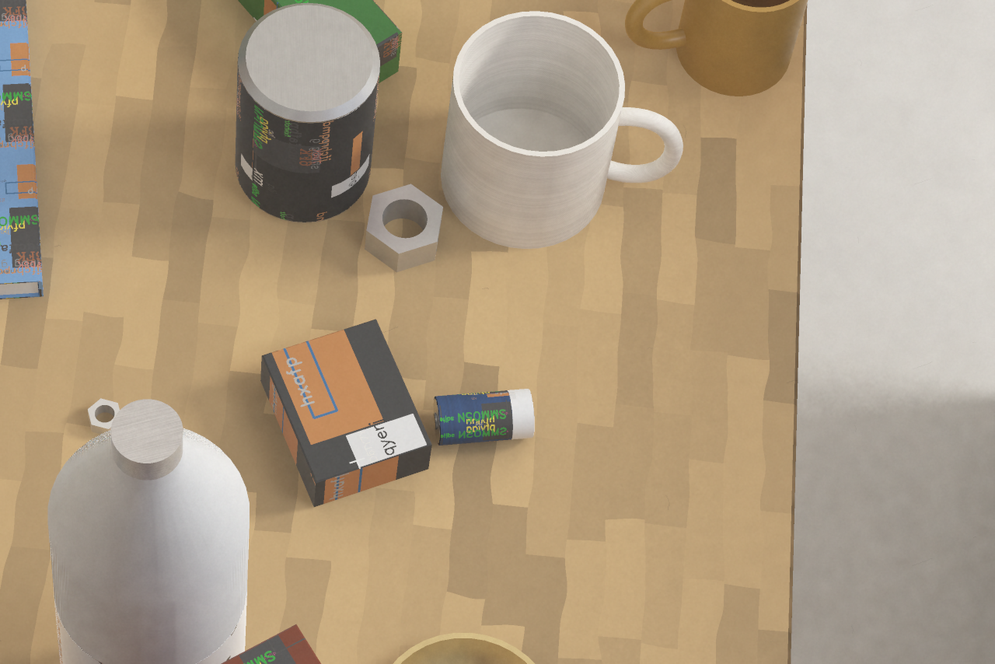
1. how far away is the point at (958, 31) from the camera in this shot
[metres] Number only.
2.68
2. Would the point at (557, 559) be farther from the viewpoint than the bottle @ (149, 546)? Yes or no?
yes
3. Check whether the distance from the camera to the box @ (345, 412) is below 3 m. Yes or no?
yes
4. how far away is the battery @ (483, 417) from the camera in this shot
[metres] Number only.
1.70
